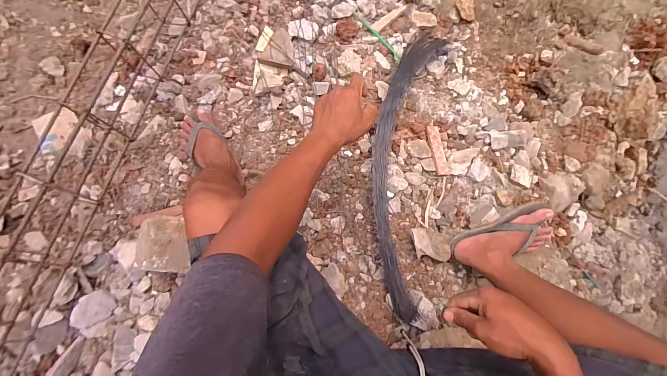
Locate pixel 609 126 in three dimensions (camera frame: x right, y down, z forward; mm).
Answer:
(763, -169, 878)

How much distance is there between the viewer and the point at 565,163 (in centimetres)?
86.9

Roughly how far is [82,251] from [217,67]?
24.24 inches

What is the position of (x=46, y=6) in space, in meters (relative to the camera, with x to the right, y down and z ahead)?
(-0.880, -0.556, 0.973)

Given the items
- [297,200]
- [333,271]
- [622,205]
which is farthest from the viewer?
[622,205]

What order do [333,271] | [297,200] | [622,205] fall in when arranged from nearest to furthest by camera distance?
[297,200]
[333,271]
[622,205]

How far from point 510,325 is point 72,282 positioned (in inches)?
37.17

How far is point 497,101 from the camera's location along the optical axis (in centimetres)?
91.8

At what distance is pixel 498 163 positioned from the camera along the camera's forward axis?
858mm

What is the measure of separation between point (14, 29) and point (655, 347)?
166.4 centimetres

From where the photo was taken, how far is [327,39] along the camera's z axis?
94.0 cm

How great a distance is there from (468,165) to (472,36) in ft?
1.356

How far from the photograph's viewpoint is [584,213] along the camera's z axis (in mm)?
842

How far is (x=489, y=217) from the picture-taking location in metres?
0.775

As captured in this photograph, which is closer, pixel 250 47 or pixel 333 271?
pixel 333 271

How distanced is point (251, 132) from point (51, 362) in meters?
0.730

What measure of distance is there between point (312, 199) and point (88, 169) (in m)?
0.601

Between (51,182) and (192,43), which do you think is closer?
(51,182)

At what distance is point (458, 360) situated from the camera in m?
0.512

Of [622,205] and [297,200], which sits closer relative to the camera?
[297,200]

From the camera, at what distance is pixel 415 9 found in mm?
949

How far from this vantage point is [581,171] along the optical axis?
2.820 feet

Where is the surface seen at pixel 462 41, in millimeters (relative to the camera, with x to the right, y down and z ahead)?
(388, -438, 953)
